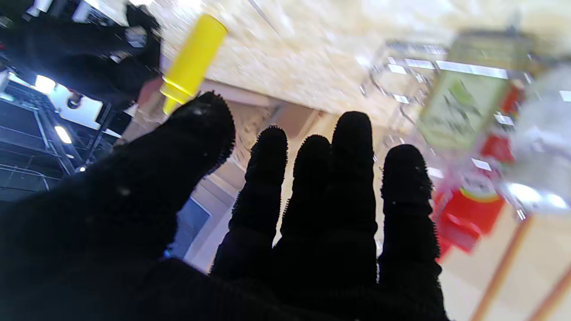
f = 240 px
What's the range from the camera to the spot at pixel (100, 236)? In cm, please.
5.1 centimetres
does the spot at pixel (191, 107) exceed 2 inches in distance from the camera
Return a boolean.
true
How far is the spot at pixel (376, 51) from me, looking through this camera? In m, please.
0.237 metres
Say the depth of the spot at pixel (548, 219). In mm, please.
290 millimetres
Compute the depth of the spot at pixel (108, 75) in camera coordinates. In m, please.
0.233 metres
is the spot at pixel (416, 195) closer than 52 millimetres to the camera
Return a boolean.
false
